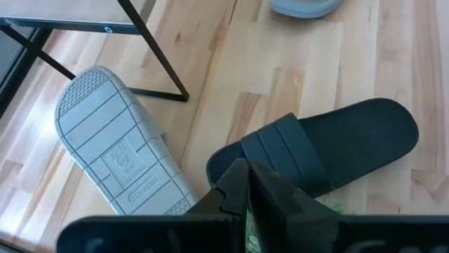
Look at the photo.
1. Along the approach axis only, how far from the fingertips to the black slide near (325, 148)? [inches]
about 5.4 inches
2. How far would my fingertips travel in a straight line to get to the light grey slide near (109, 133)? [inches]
about 8.6 inches
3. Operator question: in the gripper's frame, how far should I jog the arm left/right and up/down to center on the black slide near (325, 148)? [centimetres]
10.1 centimetres to the right; 5.3 centimetres down
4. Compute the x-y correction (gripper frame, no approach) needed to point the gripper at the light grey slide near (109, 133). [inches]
5.9 inches to the left; 1.6 inches down
